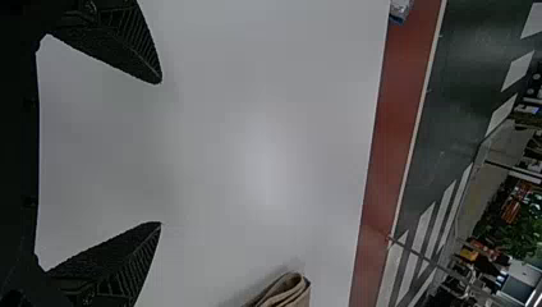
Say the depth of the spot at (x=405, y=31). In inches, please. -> 82.6 in
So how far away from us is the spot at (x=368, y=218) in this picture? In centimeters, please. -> 282.7 cm
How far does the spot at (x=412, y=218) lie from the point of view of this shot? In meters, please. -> 3.849 m
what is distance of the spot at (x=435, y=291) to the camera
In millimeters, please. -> 6802 mm
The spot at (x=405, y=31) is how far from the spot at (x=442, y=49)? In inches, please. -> 34.0 in
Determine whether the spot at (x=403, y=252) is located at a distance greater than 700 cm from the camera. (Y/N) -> N
